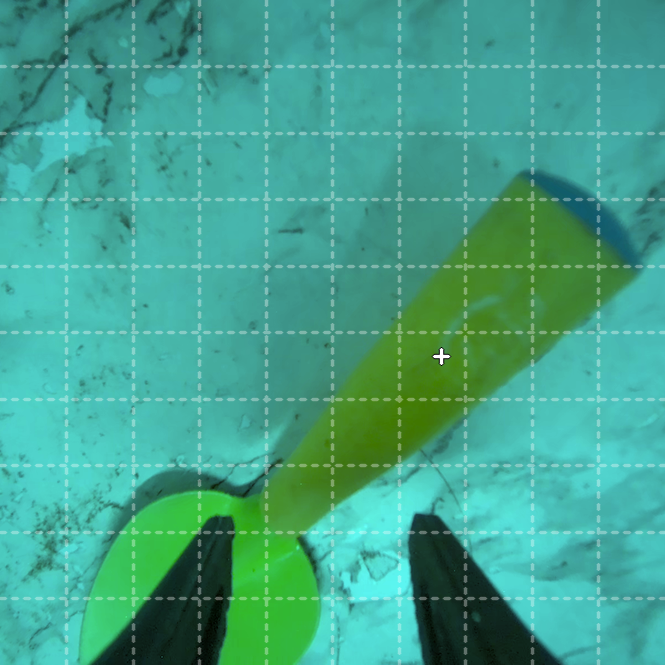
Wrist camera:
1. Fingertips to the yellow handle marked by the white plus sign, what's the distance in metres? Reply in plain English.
About 0.058 m.
